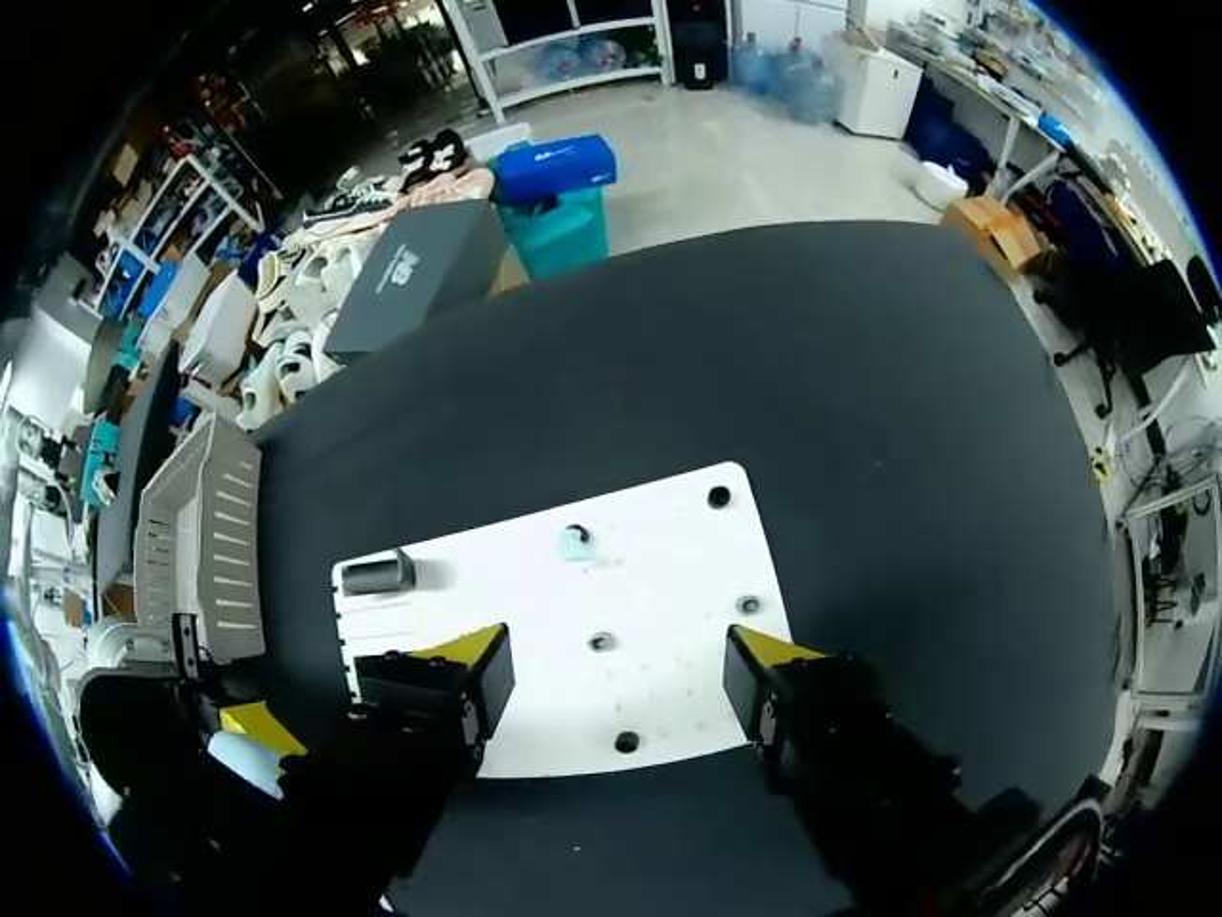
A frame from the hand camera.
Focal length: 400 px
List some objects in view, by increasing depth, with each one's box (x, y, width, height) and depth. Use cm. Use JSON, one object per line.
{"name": "white board", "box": [332, 462, 458, 316], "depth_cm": 21.1}
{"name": "cardboard box", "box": [325, 201, 183, 164], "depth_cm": 51.2}
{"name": "white shoe", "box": [275, 331, 42, 72], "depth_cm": 54.6}
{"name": "white shoe", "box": [284, 248, 54, 81], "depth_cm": 58.3}
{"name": "blue box", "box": [495, 136, 122, 70], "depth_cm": 85.9}
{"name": "teal plastic bin", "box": [498, 189, 111, 92], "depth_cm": 92.0}

